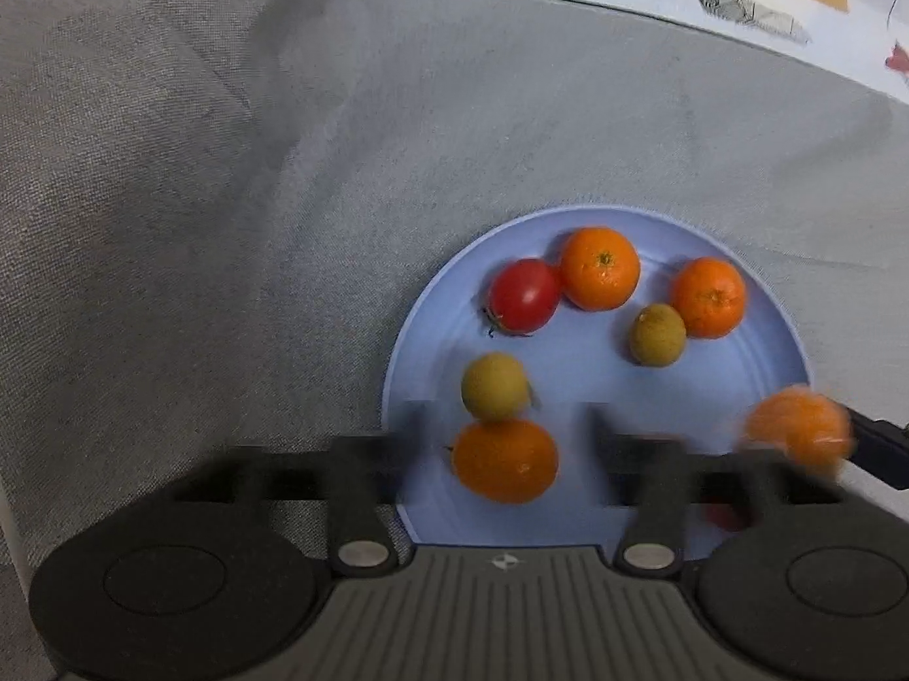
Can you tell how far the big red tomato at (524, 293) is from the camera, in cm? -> 20.3 centimeters
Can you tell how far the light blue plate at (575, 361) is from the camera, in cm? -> 21.4 centimeters
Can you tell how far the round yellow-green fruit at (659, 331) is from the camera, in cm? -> 20.3 centimeters
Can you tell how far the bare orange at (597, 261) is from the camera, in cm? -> 20.7 centimeters
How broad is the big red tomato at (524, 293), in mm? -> 29 millimeters
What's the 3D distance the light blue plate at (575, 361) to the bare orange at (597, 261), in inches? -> 1.8 inches
